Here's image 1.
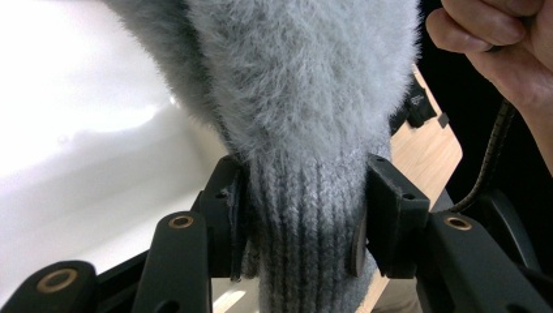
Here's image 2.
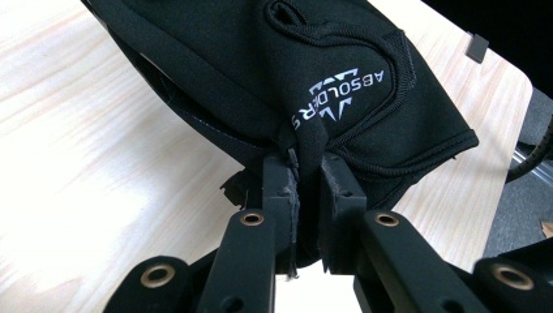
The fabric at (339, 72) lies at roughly 8.8 cm from the camera.
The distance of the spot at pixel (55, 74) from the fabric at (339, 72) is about 23.6 cm.
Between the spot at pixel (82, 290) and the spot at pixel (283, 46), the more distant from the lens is the spot at pixel (82, 290).
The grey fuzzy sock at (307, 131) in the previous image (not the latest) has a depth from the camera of 7.4 cm.
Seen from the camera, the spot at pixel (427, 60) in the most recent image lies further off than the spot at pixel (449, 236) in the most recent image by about 8.1 cm.
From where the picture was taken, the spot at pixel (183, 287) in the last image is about 5.2 cm away.
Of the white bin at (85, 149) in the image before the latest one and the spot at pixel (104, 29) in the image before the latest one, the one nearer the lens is the white bin at (85, 149) in the image before the latest one.
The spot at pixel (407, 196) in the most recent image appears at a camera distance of 24.8 cm.
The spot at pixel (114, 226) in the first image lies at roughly 19.5 cm from the camera.
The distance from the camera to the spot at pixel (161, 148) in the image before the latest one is 22.7 cm.
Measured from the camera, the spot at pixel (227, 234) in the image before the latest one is 7.4 cm away.
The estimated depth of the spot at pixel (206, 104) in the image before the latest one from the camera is 8.5 cm.
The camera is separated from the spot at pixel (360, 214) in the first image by 8.4 cm.
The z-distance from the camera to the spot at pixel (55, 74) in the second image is 21.9 cm.
